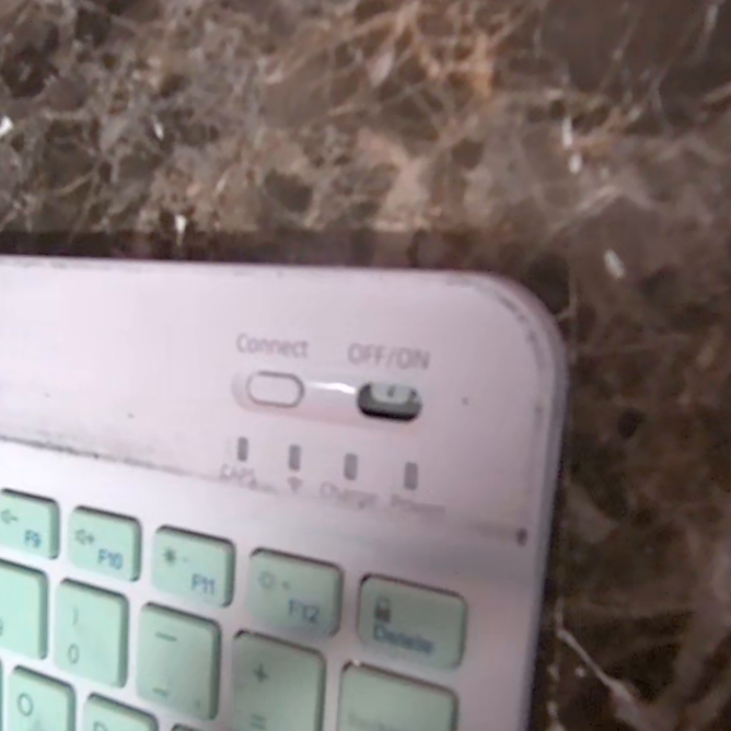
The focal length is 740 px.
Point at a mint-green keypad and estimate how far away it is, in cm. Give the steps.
Location: (90, 649)
Edge pixels: (88, 678), (94, 587)
Span in the image = √((94 - 88)² + (678 - 587)²) = 91 px
True span ≈ 1.4 cm
Distance from the camera = focal length · true span / span in the image = 740 · 1.4 / 91 = 11.4 cm
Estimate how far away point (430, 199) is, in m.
0.09
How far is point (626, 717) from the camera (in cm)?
9.0
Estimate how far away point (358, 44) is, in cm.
9.6
